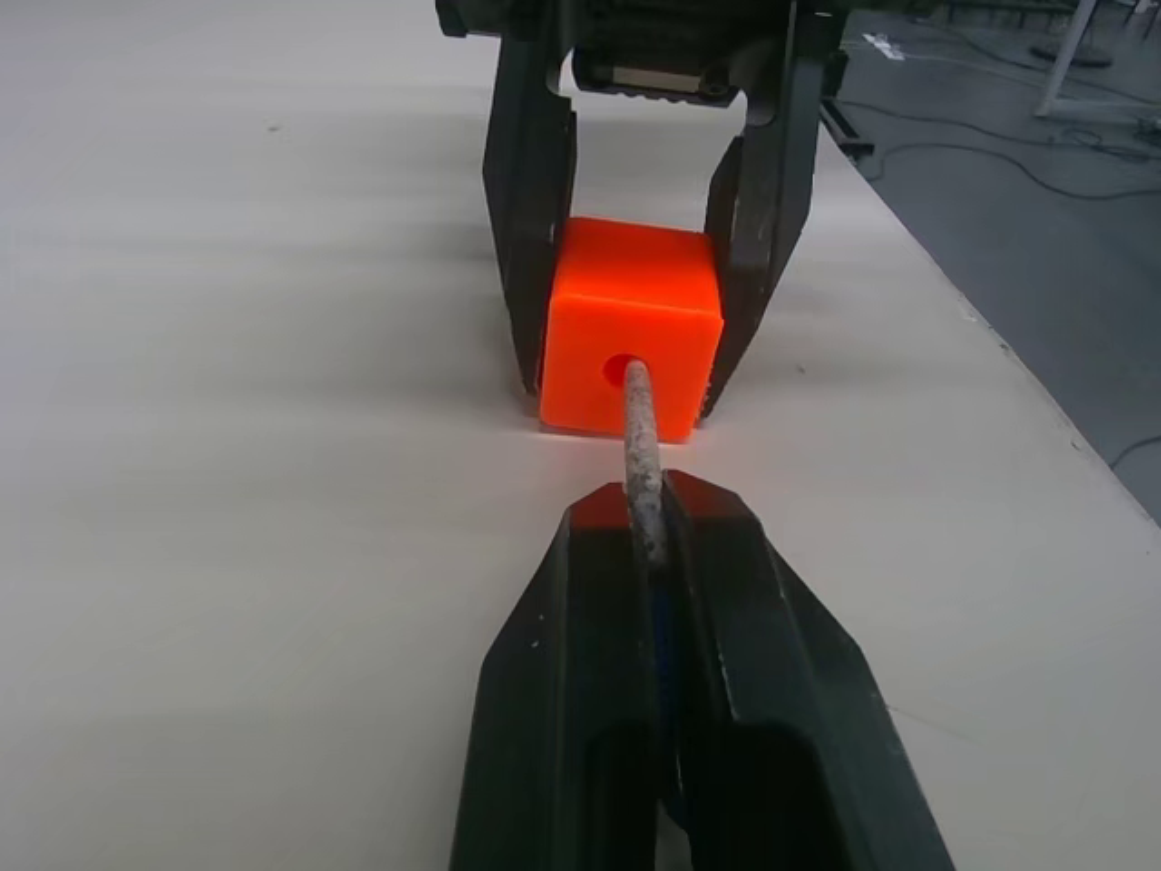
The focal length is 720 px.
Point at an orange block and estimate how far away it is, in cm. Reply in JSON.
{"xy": [635, 289], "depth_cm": 11.8}
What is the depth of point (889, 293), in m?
0.17
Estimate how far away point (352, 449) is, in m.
0.12
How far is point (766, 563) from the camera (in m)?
0.07
